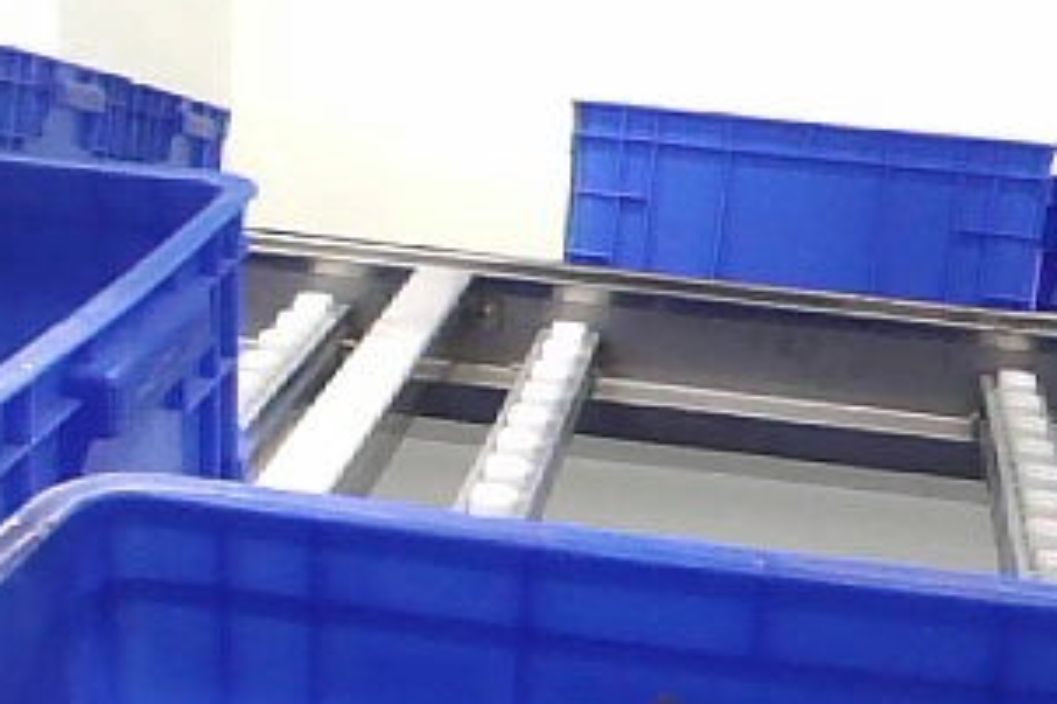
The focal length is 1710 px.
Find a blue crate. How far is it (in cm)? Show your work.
Pixel: (750, 201)
Edges: (573, 181), (1040, 227)
Size in the image = sqrt((1040 - 573)**2 + (227 - 181)**2) = 469 px
Physical size ~ 39.8 cm
Depth = focal length * physical size / size in the image = 1710 * 39.8 / 469 = 145.1 cm
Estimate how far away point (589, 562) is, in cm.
49.5
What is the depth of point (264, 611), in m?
0.515
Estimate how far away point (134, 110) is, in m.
1.755
